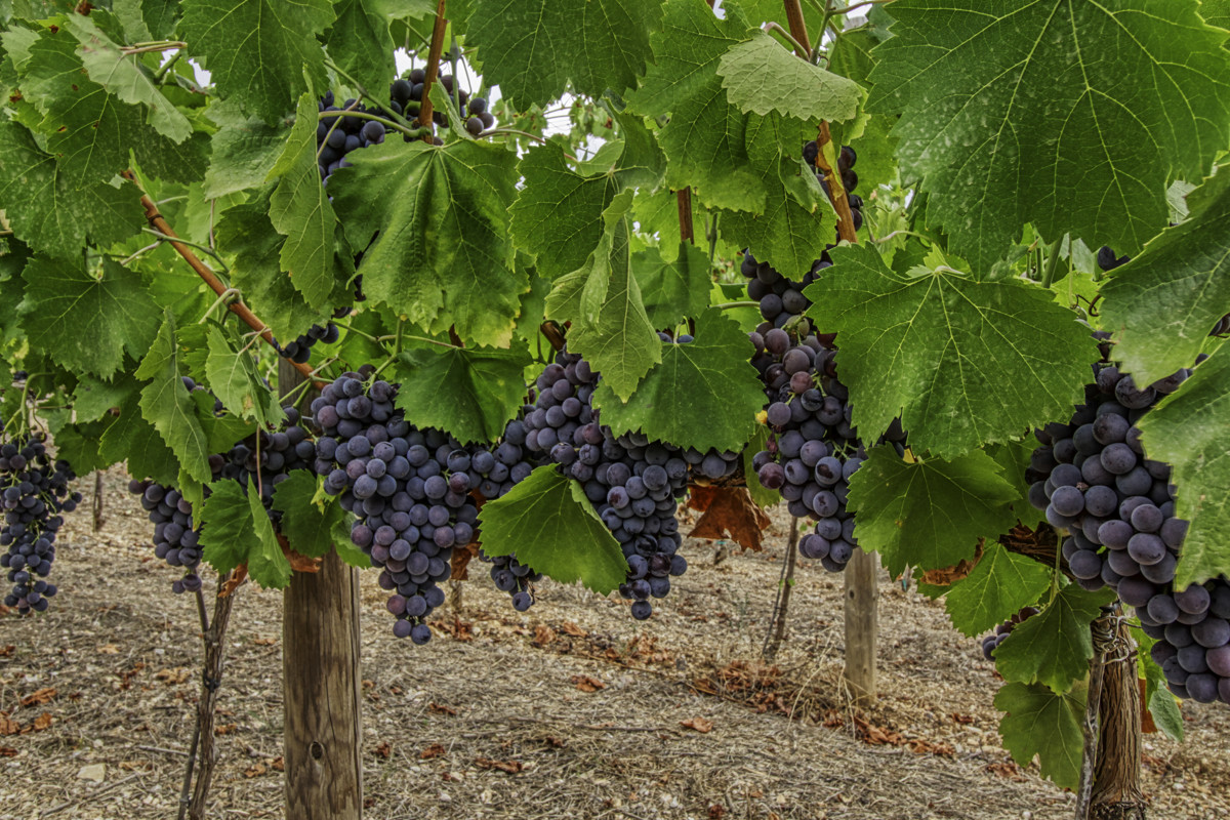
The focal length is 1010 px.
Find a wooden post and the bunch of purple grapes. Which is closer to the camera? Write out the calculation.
Wooden post: pixel (861, 624), depth ≈ 239.0 cm
Bunch of purple grapes: pixel (614, 476), depth ≈ 70.6 cm
Compare the depths: 70.6 < 239.0
Closer to the camera: bunch of purple grapes
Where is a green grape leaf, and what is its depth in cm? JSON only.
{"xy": [948, 352], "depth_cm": 58.1}
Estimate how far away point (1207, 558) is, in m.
0.47
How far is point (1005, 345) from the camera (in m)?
0.57
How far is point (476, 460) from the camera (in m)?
0.79
